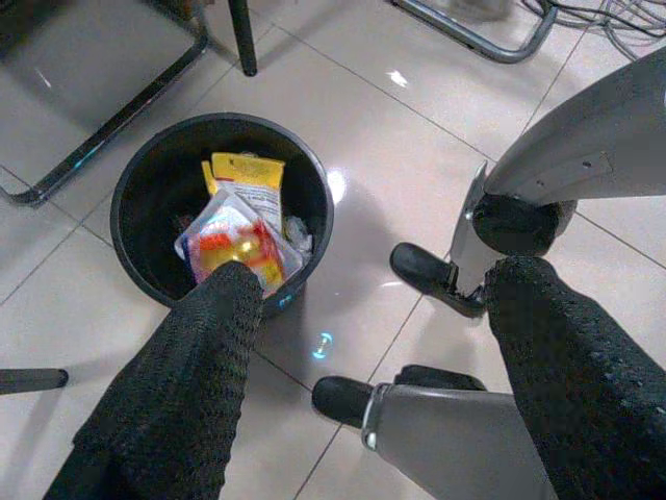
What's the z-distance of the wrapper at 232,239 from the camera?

about 55.5 cm

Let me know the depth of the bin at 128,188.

about 48.9 cm

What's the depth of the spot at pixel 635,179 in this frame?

about 29.4 cm

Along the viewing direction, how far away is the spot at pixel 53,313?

about 66.7 cm

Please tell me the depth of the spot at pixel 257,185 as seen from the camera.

about 58.8 cm

